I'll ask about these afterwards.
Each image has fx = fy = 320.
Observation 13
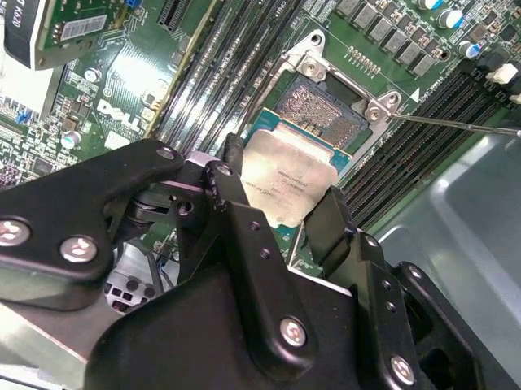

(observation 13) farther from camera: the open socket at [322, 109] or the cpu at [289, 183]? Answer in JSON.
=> {"value": "open socket"}
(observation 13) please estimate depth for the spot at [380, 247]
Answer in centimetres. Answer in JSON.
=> {"value_cm": 12.1}
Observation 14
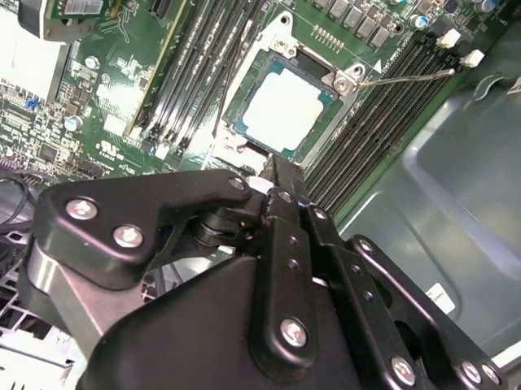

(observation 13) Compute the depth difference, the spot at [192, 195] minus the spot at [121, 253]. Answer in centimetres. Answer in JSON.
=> {"value_cm": -16.5}
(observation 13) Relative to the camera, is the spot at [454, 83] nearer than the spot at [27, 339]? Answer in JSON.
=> {"value": false}
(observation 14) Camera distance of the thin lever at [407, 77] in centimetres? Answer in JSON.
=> {"value_cm": 20.7}
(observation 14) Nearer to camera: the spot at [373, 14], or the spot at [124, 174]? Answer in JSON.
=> {"value": "spot at [373, 14]"}
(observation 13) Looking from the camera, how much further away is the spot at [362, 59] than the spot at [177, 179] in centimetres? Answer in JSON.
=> {"value_cm": 6.7}
